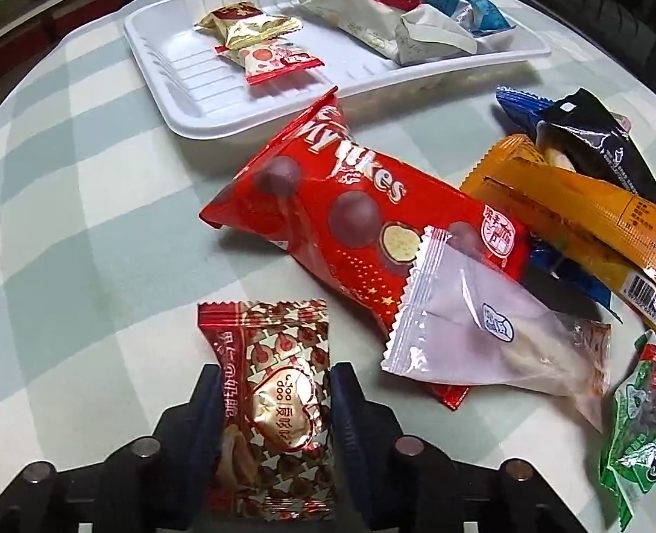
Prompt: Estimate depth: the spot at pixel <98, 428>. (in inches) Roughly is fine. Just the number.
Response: 4

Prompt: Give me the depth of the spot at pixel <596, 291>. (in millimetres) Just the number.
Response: 141

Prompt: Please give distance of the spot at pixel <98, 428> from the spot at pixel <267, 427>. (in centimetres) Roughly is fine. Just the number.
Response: 7

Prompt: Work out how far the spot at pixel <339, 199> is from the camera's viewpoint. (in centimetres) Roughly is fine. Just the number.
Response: 13

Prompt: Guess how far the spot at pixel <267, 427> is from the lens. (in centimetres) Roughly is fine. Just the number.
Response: 11

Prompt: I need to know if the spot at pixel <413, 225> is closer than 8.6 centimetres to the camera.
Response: No.

